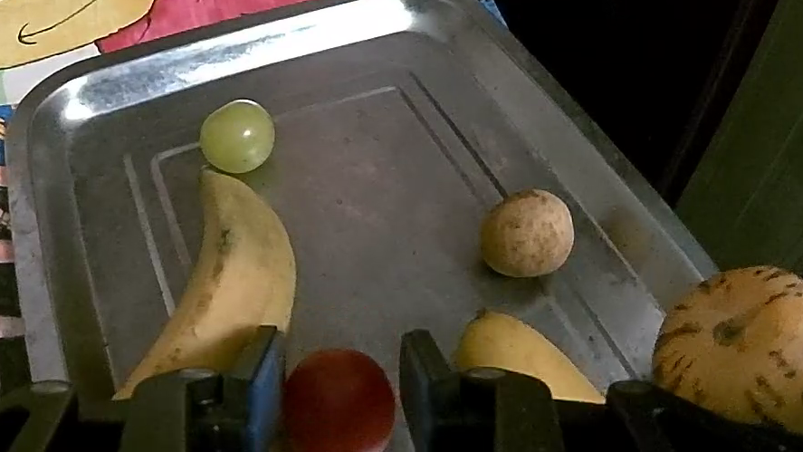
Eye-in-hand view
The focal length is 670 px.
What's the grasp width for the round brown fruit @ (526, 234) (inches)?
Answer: 1.2 in
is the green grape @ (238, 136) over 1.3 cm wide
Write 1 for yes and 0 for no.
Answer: 1
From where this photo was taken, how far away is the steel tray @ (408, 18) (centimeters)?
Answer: 29.1 cm
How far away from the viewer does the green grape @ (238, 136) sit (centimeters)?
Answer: 22.6 cm
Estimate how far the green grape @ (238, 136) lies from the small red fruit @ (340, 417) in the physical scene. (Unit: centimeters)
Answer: 10.8 cm
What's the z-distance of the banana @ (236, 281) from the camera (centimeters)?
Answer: 17.4 cm
